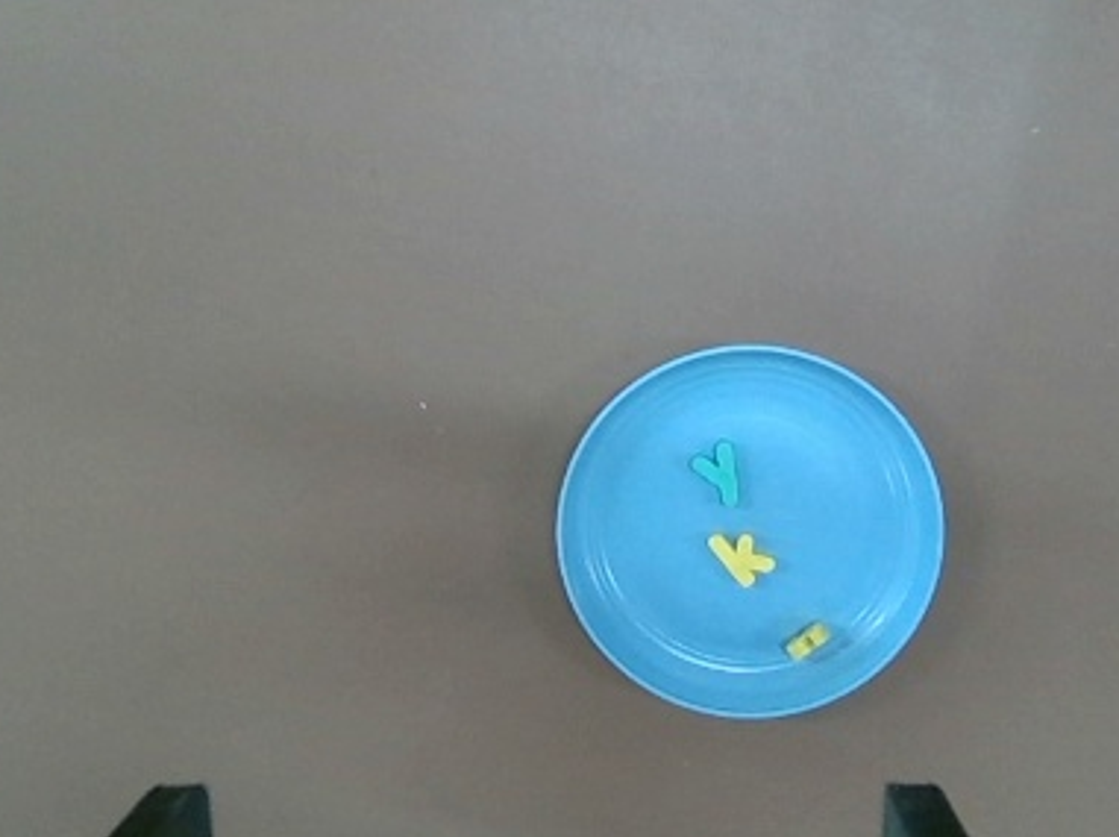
How wide must the gripper open to fit around the blue plate?
A) 398 mm
B) 96 mm
C) 809 mm
D) 196 mm
Answer:
D)
what depth is the blue plate at
A) 600 mm
B) 1094 mm
Answer:
A)
